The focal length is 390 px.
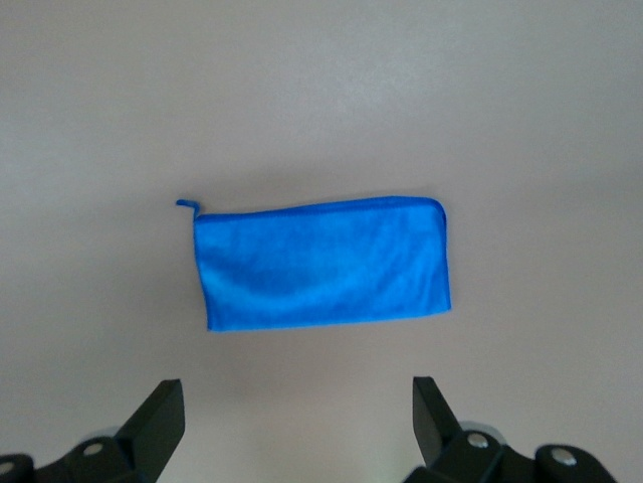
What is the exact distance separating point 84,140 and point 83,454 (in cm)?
40.5

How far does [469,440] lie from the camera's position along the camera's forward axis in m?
0.10

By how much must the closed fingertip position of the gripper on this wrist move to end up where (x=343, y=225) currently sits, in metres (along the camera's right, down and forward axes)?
(0.033, -0.079, 0.285)

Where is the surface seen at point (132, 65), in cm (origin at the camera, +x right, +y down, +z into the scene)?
(-19.6, -18.1, 39.4)

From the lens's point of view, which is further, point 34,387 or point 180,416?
point 34,387

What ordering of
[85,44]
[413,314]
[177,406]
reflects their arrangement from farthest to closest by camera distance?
1. [413,314]
2. [85,44]
3. [177,406]

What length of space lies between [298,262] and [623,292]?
1.335 feet

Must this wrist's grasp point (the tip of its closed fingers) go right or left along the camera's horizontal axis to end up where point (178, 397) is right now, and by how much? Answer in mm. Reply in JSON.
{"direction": "left", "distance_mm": 44}

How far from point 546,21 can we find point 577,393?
0.47m

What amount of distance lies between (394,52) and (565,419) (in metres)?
0.53

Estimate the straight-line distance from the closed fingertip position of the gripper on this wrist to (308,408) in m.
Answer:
0.39

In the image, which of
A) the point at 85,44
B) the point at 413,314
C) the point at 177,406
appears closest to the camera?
the point at 177,406

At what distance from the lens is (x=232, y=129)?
1.364 ft

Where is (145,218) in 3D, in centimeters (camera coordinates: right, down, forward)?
(-20.4, -2.8, 44.2)

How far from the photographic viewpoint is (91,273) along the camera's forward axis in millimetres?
459

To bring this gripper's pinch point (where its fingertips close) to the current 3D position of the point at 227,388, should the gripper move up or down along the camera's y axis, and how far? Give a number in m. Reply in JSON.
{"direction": "down", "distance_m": 0.132}

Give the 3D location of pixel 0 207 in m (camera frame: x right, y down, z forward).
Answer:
(-0.365, -0.040, 0.434)

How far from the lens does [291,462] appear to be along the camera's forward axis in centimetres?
54.9

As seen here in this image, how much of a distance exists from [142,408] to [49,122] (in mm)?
408

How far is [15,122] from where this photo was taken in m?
0.41

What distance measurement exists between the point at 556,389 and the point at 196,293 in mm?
493

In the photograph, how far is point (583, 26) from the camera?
39.2 centimetres

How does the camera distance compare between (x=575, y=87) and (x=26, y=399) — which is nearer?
(x=575, y=87)

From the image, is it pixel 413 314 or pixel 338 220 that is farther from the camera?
pixel 413 314

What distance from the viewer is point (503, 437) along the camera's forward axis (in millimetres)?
545

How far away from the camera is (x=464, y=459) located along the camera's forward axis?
0.317 ft

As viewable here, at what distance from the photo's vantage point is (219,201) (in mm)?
440
